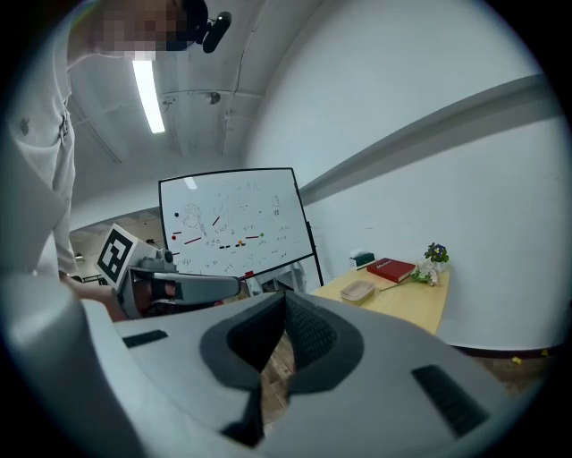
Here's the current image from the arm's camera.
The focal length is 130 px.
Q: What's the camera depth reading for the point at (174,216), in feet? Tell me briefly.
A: 2.6 feet or so.
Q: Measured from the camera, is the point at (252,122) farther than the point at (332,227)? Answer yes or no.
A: Yes.
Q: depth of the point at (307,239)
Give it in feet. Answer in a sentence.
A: That's 4.1 feet.
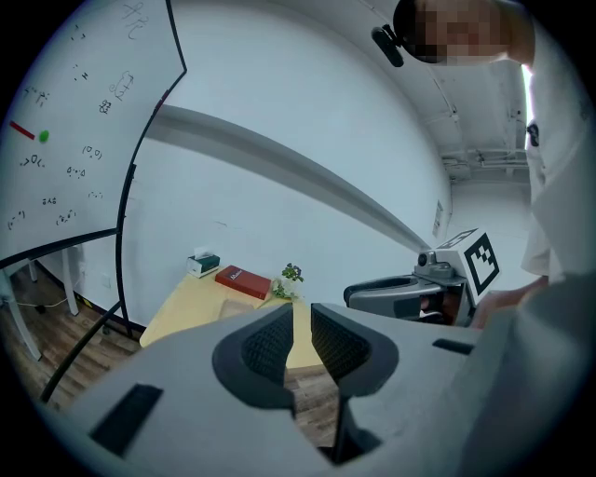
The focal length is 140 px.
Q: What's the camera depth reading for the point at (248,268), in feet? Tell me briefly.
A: 2.7 feet or so.
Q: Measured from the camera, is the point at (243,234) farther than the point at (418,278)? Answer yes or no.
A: Yes.
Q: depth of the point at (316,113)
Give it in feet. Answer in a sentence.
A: That's 2.1 feet.
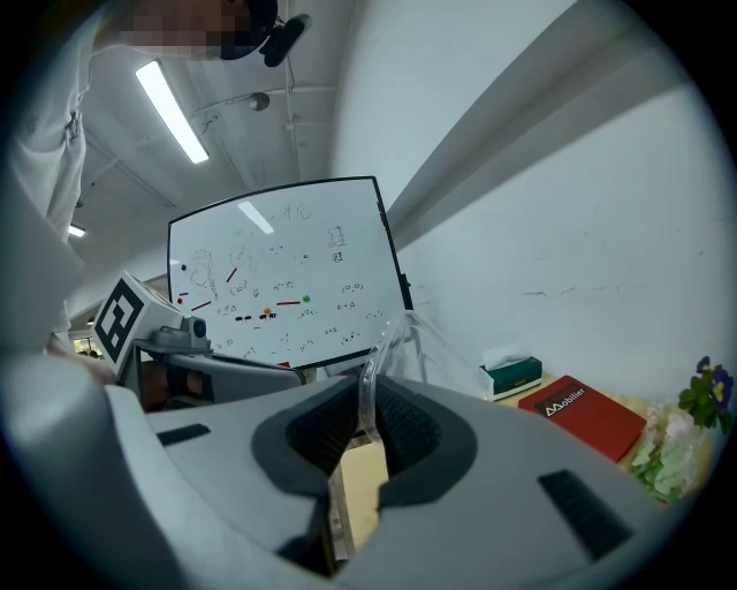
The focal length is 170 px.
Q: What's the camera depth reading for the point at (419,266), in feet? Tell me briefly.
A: 3.1 feet or so.
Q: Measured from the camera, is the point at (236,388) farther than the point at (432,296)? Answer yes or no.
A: No.
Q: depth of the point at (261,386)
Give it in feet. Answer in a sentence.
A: That's 0.3 feet.
